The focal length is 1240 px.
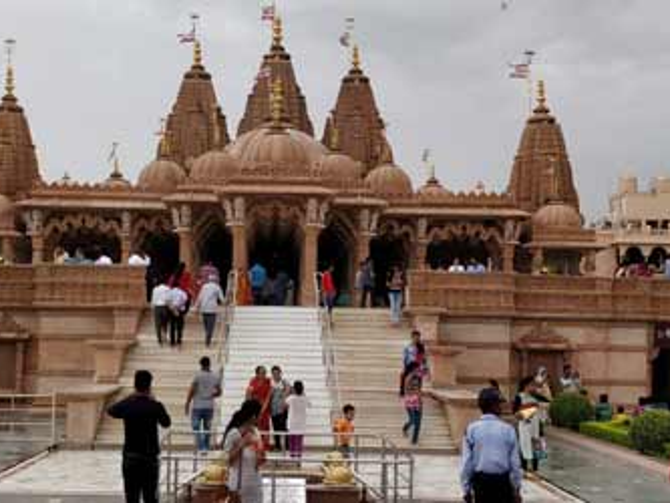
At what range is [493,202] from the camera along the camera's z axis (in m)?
39.3

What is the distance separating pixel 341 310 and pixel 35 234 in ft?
47.2

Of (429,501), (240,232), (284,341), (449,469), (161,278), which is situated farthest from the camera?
(161,278)

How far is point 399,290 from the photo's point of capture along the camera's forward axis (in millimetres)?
25502

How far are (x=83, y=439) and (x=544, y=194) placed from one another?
32.7 m

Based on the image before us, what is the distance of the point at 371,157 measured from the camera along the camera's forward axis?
48386mm

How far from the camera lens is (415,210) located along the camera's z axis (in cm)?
3814

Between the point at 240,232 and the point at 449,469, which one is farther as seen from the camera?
the point at 240,232

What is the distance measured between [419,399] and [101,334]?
9848mm

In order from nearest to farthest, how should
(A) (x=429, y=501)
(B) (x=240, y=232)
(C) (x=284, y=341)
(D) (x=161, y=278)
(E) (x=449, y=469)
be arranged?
(A) (x=429, y=501)
(E) (x=449, y=469)
(C) (x=284, y=341)
(B) (x=240, y=232)
(D) (x=161, y=278)

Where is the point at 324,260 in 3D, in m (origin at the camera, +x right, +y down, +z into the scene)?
(-0.31, 0.28, 38.52)

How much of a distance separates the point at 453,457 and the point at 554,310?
9.39 metres

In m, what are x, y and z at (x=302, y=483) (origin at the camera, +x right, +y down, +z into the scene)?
(-0.32, 2.29, 12.21)

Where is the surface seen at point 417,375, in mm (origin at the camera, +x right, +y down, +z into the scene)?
(1251, 1880, 18931)

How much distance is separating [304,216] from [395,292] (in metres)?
4.89

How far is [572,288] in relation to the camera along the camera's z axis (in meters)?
27.8

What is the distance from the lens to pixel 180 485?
1387 centimetres

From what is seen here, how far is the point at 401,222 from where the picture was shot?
38530 millimetres

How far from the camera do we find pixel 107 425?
20.0 metres

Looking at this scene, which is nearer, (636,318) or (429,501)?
(429,501)

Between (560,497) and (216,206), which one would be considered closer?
(560,497)

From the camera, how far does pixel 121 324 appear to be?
2568cm

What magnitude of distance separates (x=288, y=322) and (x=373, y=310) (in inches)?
93.3
